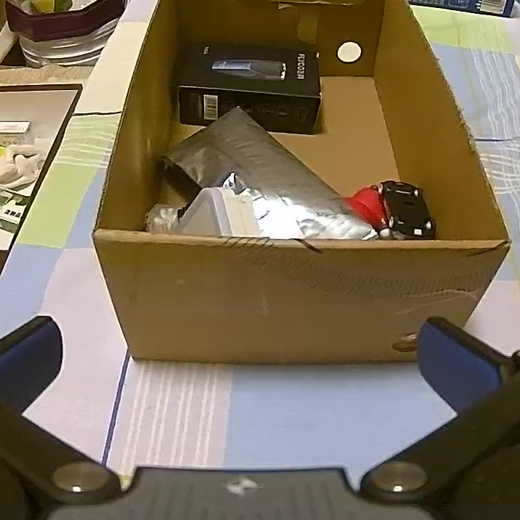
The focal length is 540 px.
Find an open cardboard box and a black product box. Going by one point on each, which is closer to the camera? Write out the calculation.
Open cardboard box: pixel (298, 298), depth ≈ 28.0 cm
Black product box: pixel (248, 87), depth ≈ 47.5 cm
Comparison: 28.0 < 47.5
Closer: open cardboard box
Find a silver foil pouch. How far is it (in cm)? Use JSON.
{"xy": [263, 181], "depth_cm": 37.0}
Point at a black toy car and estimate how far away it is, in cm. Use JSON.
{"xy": [409, 209], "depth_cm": 37.9}
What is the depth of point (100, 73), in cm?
57.5
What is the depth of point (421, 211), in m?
0.378
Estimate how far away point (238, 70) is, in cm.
49.3
